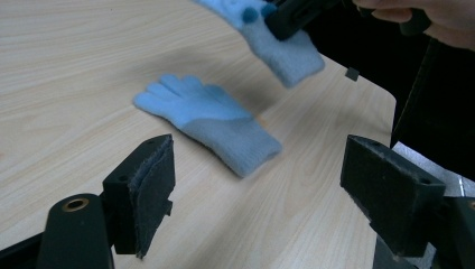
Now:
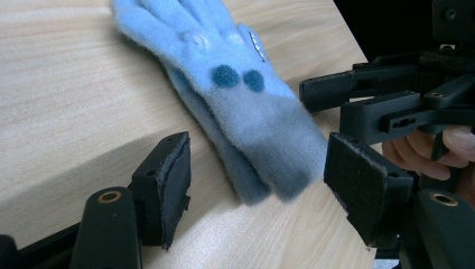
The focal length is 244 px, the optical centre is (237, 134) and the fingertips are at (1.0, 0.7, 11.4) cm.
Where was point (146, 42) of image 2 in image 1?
[150, 109]
